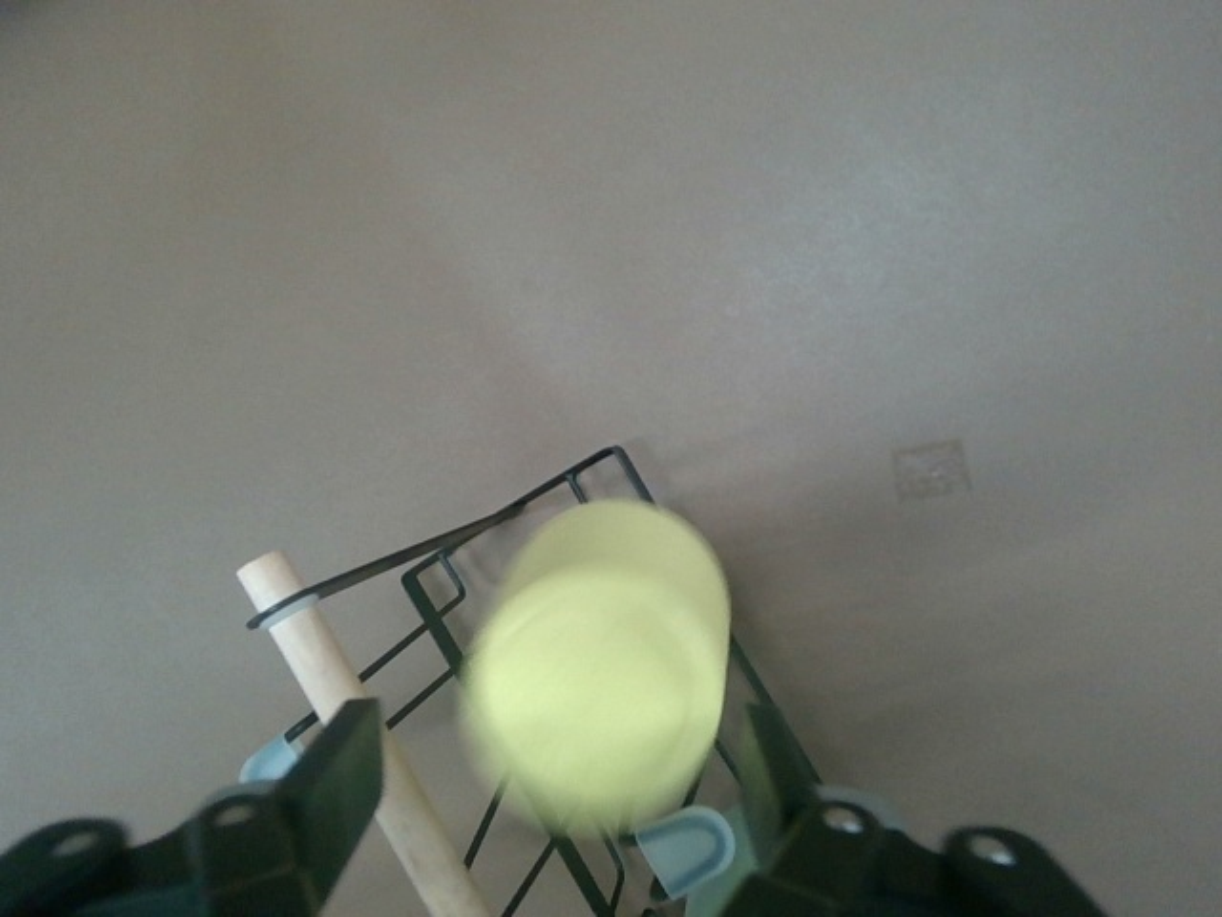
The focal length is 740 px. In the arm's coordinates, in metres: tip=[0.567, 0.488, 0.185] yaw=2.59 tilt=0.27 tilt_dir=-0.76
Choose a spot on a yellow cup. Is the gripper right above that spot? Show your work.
Yellow cup: pixel (596, 663)
Going straight down, the gripper lands at: (592, 697)
Offset right in the image ~ 0.001 m
Offset up in the image ~ 0.009 m
Image right, in the arm's axes = (cos(yaw), sin(yaw)) = (cos(2.59), sin(2.59)) = (-0.852, 0.524)
Image up, in the arm's axes = (-sin(yaw), cos(yaw)) = (-0.524, -0.852)
Move = offset right * image right + offset up * image up = 0.001 * (-0.852, 0.524) + 0.009 * (-0.524, -0.852) = (-0.006, -0.007) m
Target = tip + move = (0.567, 0.488) + (-0.006, -0.007) = (0.561, 0.481) m
Distance to move = sqrt((-0.006)**2 + (-0.007)**2) = 0.009 m
Lined up (within 0.02 m)? 0.009 < 0.02, so yes
